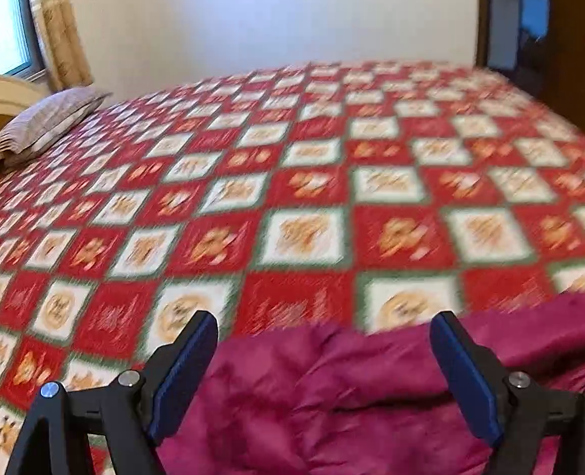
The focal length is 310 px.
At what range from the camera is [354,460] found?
5.30 inches

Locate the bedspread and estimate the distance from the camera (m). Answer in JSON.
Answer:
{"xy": [319, 195], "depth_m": 0.347}

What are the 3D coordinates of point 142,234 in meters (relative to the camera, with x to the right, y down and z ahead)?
(-0.182, -0.002, 0.348)

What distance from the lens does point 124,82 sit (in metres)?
1.59

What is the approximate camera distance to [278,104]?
24.02 inches

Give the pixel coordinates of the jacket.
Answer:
(370,412)

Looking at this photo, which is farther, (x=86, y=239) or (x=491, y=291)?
(x=86, y=239)

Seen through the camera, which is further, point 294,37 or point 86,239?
point 294,37

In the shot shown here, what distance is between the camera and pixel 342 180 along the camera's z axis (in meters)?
0.36

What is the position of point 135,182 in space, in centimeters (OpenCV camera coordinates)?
(-25.8, -8.7, 45.5)

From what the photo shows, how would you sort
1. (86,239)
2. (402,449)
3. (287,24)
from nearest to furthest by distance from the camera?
(402,449), (86,239), (287,24)

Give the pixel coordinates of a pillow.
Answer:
(42, 125)

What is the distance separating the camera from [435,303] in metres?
0.22

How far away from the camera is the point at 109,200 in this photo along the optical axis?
1.418 feet

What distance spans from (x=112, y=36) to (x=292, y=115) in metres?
1.71

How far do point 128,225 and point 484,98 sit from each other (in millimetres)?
711

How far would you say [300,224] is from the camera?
1.036 feet

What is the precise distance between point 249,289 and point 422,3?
6.238ft

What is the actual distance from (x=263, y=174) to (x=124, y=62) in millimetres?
1803

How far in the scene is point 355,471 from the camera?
130 mm
